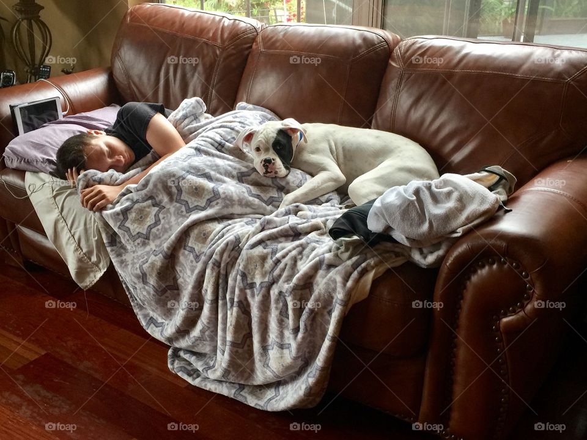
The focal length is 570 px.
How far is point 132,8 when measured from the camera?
2.79m

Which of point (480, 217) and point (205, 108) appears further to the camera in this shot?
point (205, 108)

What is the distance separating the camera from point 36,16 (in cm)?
314

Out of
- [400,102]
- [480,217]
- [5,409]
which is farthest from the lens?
[400,102]

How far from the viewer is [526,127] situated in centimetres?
177

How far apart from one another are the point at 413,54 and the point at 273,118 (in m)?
0.58

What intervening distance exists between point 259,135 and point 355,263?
63 cm

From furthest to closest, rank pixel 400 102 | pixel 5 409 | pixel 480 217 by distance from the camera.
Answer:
pixel 400 102 → pixel 5 409 → pixel 480 217

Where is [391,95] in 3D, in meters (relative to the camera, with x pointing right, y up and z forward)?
(0.35, 0.45, 2.06)

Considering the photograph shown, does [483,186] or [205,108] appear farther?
[205,108]

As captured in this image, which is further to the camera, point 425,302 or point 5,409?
point 5,409

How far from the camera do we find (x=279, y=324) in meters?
1.54

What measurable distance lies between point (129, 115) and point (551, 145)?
1.45 meters

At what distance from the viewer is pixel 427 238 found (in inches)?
55.7

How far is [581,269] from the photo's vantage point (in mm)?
1406

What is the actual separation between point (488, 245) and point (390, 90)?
956 millimetres

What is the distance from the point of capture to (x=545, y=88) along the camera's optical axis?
1.76 m

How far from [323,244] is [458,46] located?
0.93m

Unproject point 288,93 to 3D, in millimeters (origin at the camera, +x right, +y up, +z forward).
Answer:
(-18, 497, 2250)

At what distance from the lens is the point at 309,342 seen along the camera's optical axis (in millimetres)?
1506

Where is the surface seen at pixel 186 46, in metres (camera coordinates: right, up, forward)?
(-0.48, 0.78, 2.56)

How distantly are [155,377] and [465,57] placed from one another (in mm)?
1458

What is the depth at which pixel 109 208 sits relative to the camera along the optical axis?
1874mm
